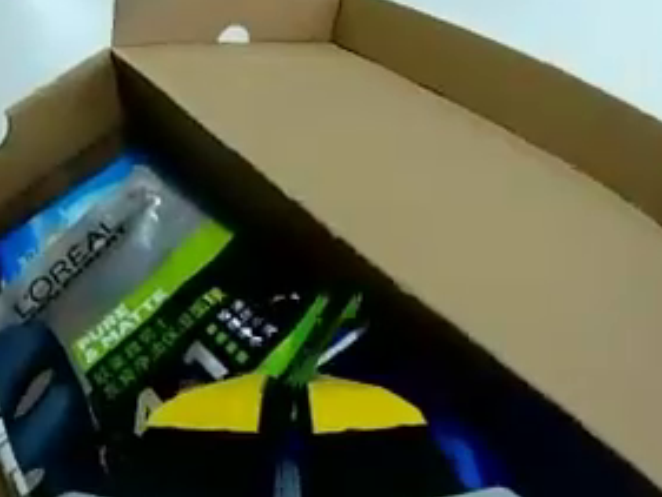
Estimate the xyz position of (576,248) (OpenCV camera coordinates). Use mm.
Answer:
(80, 3, 148)

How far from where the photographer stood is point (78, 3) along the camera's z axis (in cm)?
50.8

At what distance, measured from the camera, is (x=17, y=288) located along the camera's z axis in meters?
0.19

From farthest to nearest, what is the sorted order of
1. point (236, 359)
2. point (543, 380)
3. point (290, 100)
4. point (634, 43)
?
point (634, 43)
point (290, 100)
point (236, 359)
point (543, 380)

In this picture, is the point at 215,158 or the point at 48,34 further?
the point at 48,34

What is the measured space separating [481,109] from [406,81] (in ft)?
0.16

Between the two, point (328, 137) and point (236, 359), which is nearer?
point (236, 359)

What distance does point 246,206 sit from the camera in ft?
0.54

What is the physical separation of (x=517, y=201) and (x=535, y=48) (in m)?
0.20

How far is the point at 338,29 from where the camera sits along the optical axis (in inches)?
11.69

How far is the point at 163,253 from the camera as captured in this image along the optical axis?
178 mm

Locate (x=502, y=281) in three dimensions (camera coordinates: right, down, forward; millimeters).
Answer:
(44, 10, 122)

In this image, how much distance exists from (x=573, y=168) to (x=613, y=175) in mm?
21

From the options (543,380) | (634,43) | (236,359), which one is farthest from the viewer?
(634,43)

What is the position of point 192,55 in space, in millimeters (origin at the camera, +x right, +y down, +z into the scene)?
(-67, -93, 221)

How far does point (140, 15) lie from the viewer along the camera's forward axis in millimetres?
211

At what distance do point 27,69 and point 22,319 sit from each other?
0.37 metres

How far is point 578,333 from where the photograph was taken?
111 mm

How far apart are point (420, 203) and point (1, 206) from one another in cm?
20.1

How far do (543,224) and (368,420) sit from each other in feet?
0.33

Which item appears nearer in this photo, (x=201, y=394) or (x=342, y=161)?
(x=201, y=394)

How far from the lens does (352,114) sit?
199 millimetres

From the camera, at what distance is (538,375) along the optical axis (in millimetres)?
95
